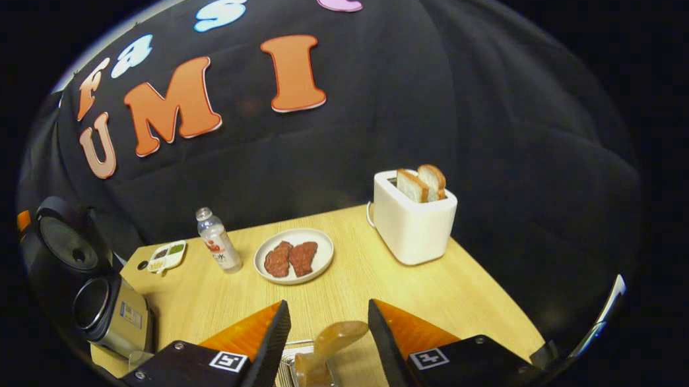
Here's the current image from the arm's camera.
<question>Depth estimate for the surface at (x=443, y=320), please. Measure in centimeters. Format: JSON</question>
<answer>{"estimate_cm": 27.4}</answer>
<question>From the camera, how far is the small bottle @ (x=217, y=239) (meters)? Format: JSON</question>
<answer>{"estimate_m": 0.407}</answer>
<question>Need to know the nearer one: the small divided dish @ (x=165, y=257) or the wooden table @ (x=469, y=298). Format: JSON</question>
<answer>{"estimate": "wooden table"}</answer>
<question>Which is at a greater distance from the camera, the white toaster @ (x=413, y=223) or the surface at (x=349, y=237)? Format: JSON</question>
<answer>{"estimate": "surface at (x=349, y=237)"}</answer>
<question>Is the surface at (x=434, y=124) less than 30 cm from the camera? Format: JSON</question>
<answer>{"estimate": false}</answer>
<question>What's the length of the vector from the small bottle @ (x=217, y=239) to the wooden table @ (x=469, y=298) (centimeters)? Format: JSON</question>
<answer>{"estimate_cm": 55.6}</answer>
